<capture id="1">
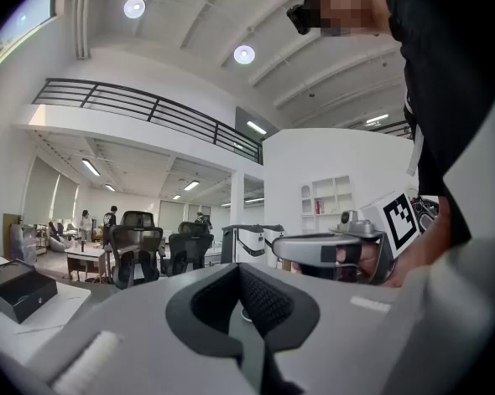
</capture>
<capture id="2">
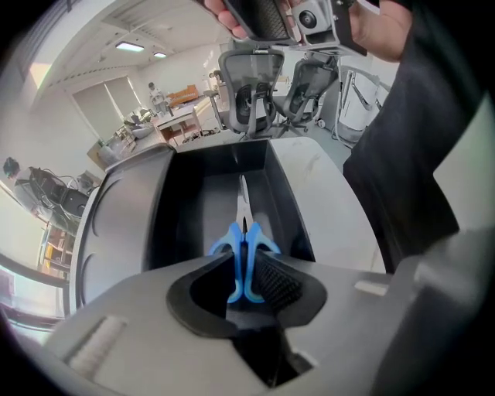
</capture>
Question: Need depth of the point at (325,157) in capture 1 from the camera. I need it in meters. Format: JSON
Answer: {"result_m": 2.35}

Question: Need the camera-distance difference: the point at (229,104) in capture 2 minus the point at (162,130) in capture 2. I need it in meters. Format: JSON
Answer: {"result_m": -0.70}

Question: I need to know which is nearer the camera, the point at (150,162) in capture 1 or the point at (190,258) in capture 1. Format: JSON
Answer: {"result": "point at (190,258) in capture 1"}

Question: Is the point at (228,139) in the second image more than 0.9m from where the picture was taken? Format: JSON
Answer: {"result": true}

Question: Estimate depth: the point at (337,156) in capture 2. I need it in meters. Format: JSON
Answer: {"result_m": 1.23}

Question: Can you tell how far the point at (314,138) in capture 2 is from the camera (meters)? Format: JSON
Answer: {"result_m": 1.43}

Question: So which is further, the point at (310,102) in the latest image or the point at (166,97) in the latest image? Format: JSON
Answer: {"result": "point at (166,97) in the latest image"}

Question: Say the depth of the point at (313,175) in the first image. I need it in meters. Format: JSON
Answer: {"result_m": 2.50}

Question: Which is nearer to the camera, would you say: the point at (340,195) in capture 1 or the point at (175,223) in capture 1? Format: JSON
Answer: {"result": "point at (340,195) in capture 1"}

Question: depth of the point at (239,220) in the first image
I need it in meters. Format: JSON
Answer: {"result_m": 2.85}

